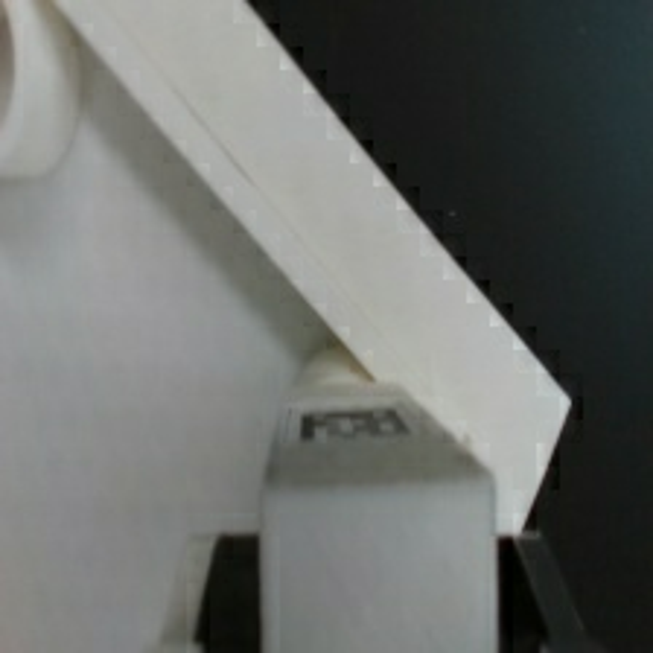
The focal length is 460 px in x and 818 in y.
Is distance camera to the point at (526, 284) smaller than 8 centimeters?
No.
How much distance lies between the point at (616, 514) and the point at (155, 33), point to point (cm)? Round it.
17 centimeters.
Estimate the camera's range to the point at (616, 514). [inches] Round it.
6 inches.
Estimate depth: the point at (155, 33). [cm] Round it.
12 centimeters.
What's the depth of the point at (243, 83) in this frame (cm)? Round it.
12 centimeters.
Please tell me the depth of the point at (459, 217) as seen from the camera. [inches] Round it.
6 inches.
